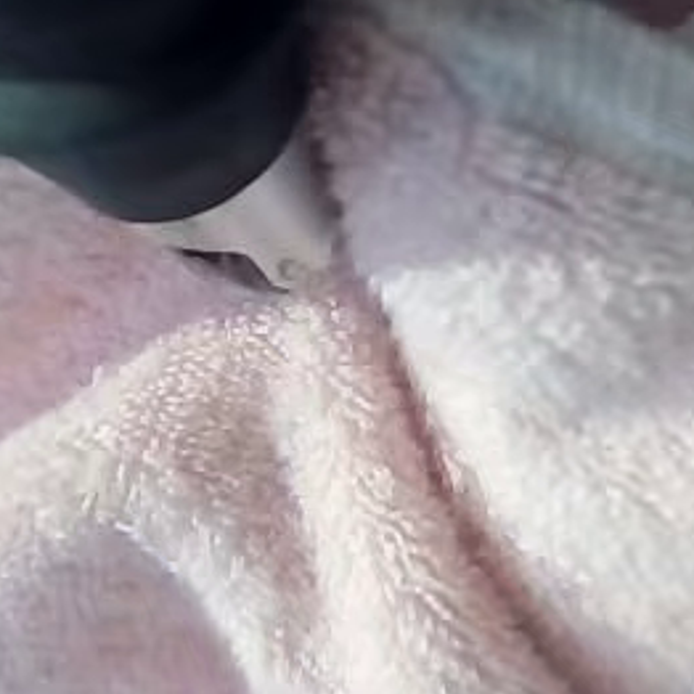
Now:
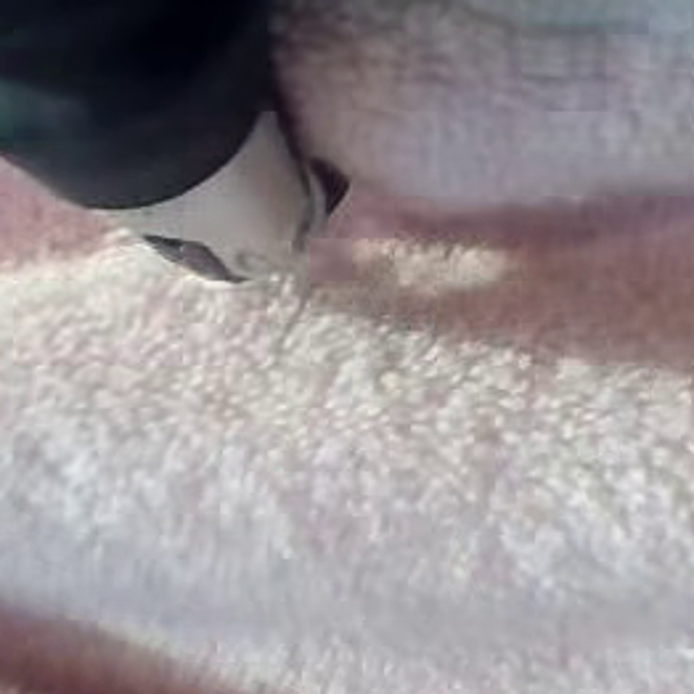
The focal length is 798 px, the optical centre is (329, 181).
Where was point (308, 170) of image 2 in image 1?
moved
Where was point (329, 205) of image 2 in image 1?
moved
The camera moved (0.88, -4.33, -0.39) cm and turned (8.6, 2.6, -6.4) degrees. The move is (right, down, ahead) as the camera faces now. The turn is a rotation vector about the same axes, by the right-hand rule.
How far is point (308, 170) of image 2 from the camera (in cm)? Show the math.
In image 1: it moved, so can't triangulate
Depth ~ 9.1 cm
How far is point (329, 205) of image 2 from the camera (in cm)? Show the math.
In image 1: it moved, so can't triangulate
Depth ~ 9.4 cm
